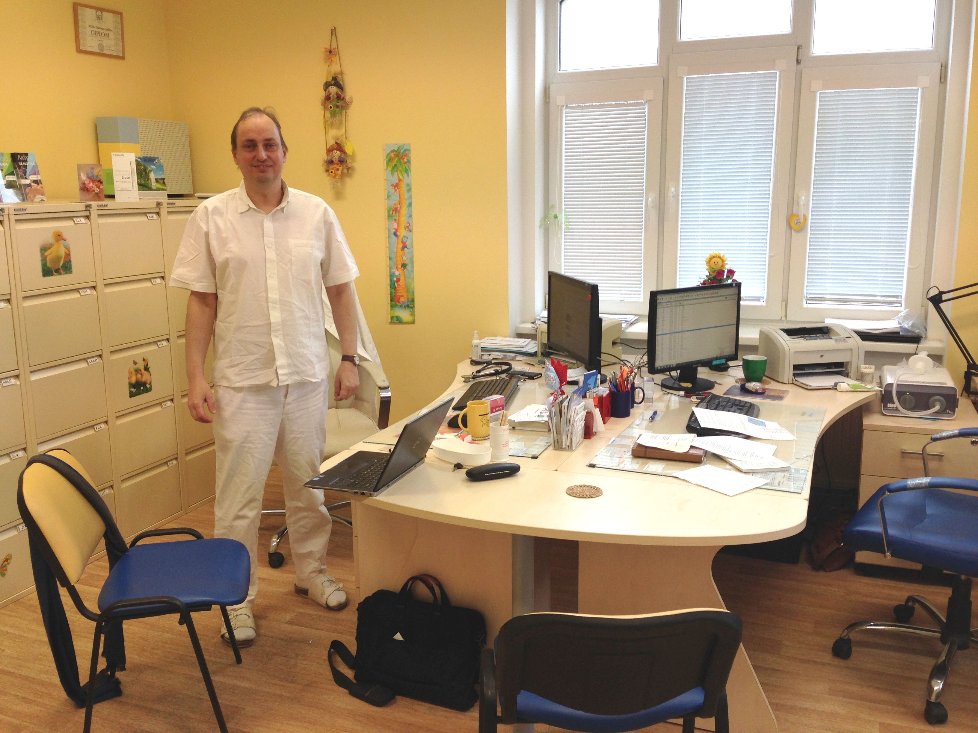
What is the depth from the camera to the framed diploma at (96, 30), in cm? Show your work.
Opposite edges: (74, 3), (124, 58)
Actual size across the line of sight: about 37.8 cm
Apparent size = sqrt((124 - 74)^2 + (58 - 3)^2) = 74 px
Focal length: about 930 px
Distance = focal length * actual size / apparent size = 930 * 37.8 / 74 = 475.1 cm
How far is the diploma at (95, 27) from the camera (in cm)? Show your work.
Opposite edges: (74, 2), (124, 58)
Actual size across the line of sight: about 37.8 cm
Apparent size = sqrt((124 - 74)^2 + (58 - 2)^2) = 75 px
Distance = focal length * actual size / apparent size = 930 * 37.8 / 75 = 468.7 cm
